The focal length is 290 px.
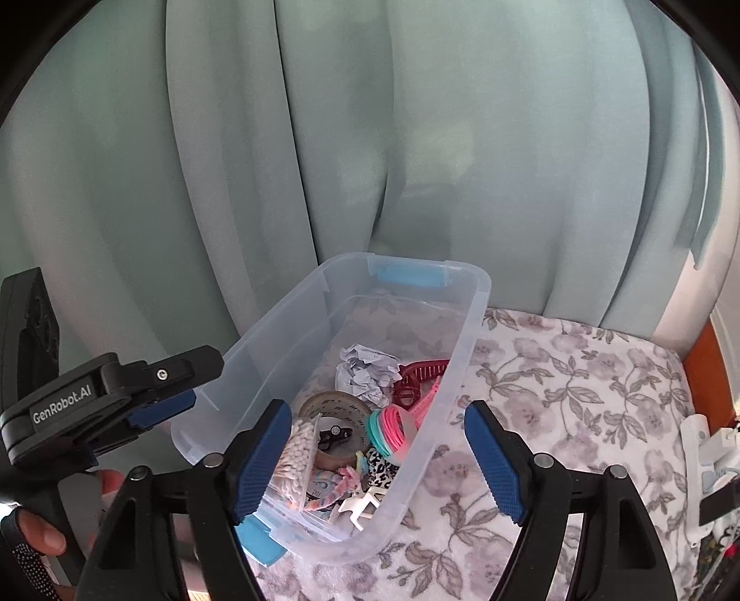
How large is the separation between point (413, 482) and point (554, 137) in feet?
1.195

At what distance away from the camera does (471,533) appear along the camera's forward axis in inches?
8.61

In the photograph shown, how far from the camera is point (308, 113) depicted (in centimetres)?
28.2

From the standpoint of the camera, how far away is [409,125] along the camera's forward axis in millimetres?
269

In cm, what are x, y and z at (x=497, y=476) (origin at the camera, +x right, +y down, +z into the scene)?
(3.7, 4.6, 7.2)

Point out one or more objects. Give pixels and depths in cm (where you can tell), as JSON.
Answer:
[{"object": "tape roll", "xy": [333, 402], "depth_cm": 31.3}, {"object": "clear plastic bin", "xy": [463, 332]}, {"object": "floral cloth", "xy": [578, 393], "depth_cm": 30.9}]

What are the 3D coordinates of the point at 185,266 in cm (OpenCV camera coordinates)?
(-23.9, -7.5, 29.5)

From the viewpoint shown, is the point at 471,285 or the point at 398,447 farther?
the point at 471,285

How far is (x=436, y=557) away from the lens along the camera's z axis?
0.207 m

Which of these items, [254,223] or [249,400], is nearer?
[249,400]

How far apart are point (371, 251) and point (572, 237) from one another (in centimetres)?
31.0

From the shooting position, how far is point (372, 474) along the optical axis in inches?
9.58

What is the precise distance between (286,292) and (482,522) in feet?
1.299

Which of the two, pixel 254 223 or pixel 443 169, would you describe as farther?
pixel 254 223

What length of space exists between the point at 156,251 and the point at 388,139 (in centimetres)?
32.9

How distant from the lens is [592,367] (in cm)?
33.2

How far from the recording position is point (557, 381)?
33.4 centimetres

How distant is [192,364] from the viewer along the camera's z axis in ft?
0.392
